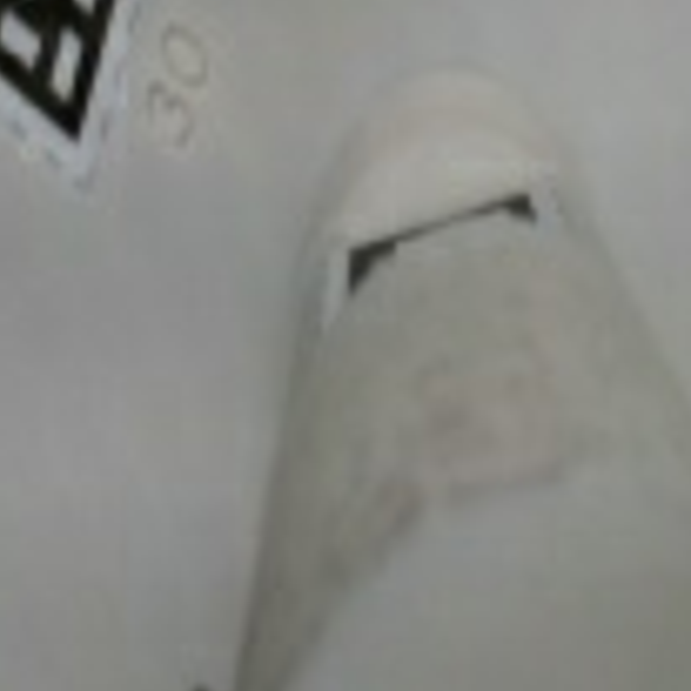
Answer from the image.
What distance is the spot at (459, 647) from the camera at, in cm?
6.7
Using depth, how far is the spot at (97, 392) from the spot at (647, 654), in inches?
4.3
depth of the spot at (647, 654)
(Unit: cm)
6.6
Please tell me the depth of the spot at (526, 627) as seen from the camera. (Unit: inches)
2.6
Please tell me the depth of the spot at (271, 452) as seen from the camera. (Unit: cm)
15.9
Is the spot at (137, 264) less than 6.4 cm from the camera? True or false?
False.
